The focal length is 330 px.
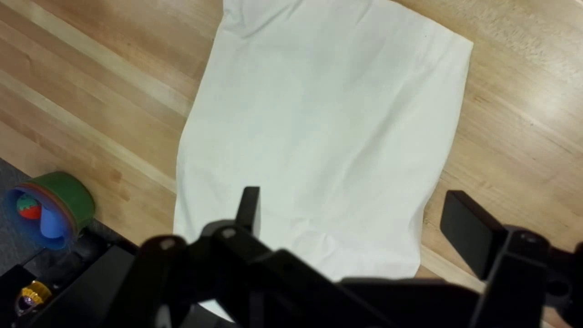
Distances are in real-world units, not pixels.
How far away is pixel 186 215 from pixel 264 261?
0.322 meters

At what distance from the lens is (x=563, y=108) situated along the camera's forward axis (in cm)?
27.7

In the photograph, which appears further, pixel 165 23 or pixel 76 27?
pixel 76 27

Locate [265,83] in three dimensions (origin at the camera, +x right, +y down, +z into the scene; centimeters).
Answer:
(-2.6, -7.7, 31.2)

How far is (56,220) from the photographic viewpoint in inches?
20.38

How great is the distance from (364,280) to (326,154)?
217 millimetres

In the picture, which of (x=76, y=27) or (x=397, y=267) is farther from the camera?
(x=76, y=27)

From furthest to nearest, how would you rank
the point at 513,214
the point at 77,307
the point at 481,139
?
the point at 77,307 → the point at 513,214 → the point at 481,139

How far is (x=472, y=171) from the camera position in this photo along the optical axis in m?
0.326

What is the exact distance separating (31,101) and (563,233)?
681 millimetres

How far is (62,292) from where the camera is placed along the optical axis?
1860mm

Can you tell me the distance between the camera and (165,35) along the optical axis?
0.360m

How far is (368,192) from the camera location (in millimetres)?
301

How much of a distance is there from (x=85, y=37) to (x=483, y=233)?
0.454m

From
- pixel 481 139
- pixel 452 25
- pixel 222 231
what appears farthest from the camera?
pixel 481 139

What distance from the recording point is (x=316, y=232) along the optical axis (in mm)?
331

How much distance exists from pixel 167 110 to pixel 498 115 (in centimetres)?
35.3

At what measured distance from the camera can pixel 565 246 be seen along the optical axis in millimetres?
331

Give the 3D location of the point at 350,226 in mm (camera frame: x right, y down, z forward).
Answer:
(55, 58, 316)

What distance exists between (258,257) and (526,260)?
0.250ft

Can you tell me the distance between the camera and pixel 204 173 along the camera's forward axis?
1.187ft

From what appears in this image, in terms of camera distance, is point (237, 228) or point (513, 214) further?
point (513, 214)

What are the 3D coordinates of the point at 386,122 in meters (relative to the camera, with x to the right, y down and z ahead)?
(0.079, -0.036, 0.282)
